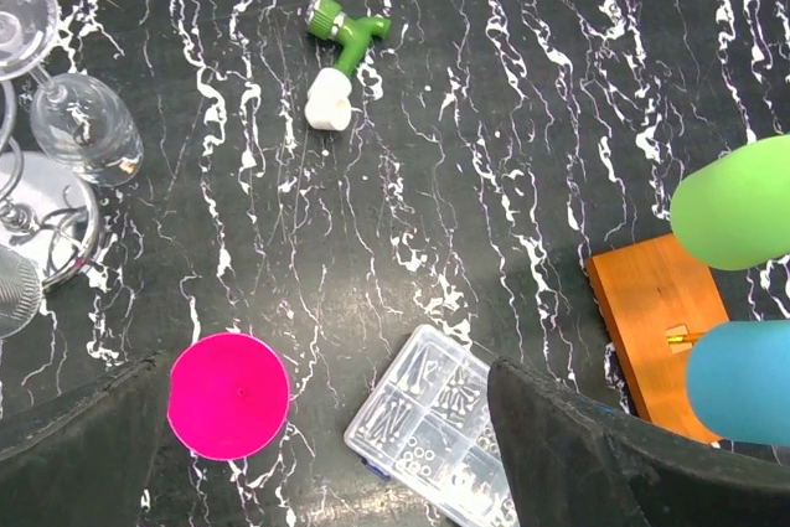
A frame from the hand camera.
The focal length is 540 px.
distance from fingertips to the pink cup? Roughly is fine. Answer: 23 cm
